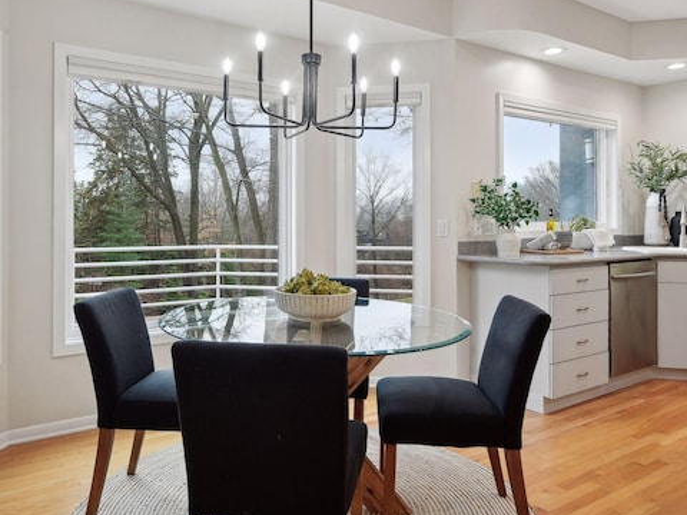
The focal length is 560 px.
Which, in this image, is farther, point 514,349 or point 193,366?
point 514,349

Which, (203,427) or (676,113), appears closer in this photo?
(203,427)

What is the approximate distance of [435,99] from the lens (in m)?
3.64

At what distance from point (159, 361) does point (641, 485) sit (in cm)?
249

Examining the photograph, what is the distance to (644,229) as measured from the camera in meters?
4.82

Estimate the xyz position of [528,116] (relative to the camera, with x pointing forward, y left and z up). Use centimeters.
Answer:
(416, -137, 105)

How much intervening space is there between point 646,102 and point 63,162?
470 cm

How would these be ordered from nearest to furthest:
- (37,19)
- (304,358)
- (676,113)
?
1. (304,358)
2. (37,19)
3. (676,113)

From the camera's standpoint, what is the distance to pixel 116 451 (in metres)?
2.69

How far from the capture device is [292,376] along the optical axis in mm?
1318

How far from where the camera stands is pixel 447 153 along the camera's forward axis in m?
3.64

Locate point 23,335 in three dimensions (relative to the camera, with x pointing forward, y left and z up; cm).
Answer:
(276, 162, -39)

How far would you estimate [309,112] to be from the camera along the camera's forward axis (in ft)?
6.63

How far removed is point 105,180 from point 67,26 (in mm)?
814

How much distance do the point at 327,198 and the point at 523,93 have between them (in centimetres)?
164

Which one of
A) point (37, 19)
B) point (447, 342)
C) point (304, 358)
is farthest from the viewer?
point (37, 19)

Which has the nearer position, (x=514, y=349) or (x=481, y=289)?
(x=514, y=349)

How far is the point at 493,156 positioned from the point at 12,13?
9.75 feet

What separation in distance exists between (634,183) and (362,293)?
324cm

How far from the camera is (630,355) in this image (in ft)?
12.6

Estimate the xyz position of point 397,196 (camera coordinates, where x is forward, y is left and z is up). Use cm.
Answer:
(377, -36, 41)

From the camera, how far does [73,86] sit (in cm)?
288

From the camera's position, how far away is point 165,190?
324cm
